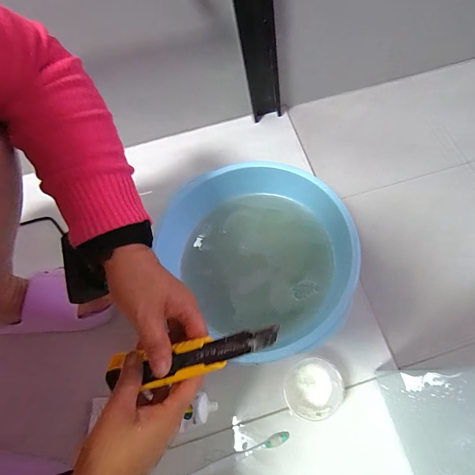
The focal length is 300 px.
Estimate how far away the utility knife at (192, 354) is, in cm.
27.6
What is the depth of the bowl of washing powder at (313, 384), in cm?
41.5
